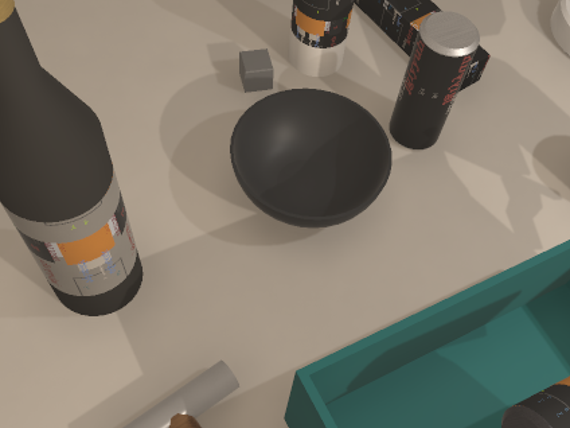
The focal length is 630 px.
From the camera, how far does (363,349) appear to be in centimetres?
41.3

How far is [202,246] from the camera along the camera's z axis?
58.2 centimetres

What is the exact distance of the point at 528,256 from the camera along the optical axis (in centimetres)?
60.0

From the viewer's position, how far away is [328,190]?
620 mm

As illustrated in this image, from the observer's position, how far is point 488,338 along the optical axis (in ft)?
1.796

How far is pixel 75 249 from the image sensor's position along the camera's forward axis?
17.53 inches

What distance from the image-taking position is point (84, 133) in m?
0.389

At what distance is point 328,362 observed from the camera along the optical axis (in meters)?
0.405
